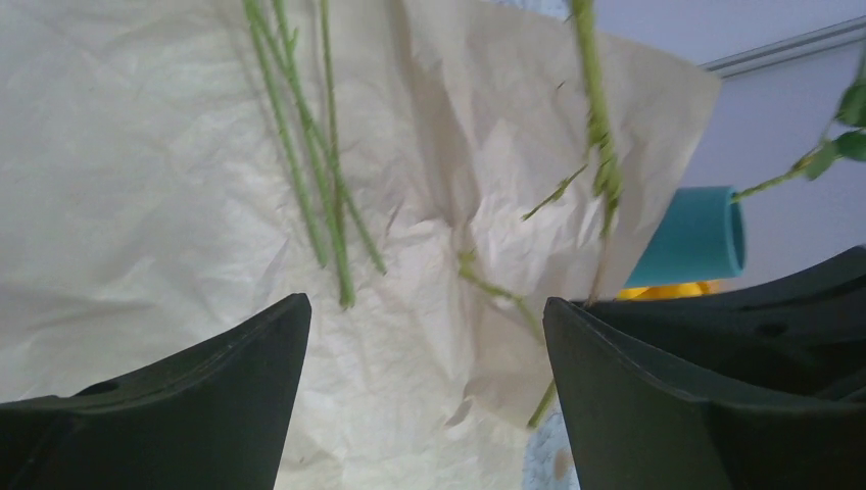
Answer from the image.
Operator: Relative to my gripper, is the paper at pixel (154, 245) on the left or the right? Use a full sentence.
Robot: To grasp the paper, the jaws have to slide left.
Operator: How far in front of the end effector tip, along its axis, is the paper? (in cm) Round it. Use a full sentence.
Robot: Moving straight along its axis, the tool tip reaches the level of the paper after 7 cm.
